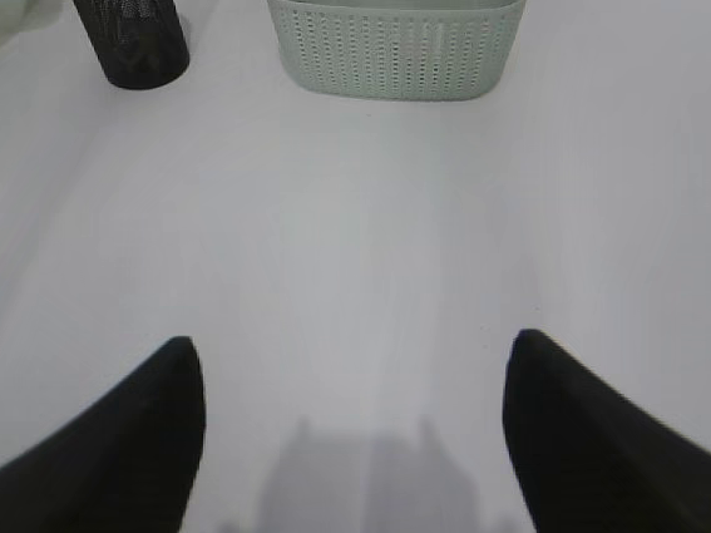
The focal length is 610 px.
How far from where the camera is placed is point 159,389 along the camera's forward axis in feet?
0.320

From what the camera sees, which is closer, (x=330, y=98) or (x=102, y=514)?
(x=102, y=514)

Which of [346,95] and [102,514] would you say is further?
[346,95]

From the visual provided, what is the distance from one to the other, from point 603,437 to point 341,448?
0.272 meters

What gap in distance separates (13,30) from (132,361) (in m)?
0.425

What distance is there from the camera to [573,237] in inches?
16.25

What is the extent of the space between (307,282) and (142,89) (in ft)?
0.873

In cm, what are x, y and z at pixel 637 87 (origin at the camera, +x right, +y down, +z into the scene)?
(23.2, -14.8, 50.4)

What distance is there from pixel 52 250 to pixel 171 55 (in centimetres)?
20.5

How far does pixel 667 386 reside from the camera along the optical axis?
13.70 inches

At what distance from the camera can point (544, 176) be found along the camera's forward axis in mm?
449

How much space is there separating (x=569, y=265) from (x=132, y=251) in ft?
0.977

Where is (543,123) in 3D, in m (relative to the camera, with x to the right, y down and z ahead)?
(0.149, -0.113, 0.484)

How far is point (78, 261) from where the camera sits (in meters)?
0.432

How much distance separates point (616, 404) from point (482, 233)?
0.336 meters

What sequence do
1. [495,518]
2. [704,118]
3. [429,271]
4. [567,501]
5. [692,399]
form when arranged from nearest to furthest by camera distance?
[567,501] → [495,518] → [692,399] → [429,271] → [704,118]

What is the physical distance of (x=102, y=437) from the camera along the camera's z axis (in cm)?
8.4

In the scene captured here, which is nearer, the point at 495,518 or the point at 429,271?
the point at 495,518

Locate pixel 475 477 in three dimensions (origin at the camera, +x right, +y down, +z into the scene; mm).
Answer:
(63, 110, 326)

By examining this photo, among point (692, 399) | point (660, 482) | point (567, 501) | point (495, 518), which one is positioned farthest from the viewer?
point (692, 399)

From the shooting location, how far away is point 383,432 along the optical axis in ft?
1.128

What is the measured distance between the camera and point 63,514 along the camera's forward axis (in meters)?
0.068

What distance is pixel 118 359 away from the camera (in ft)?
1.257
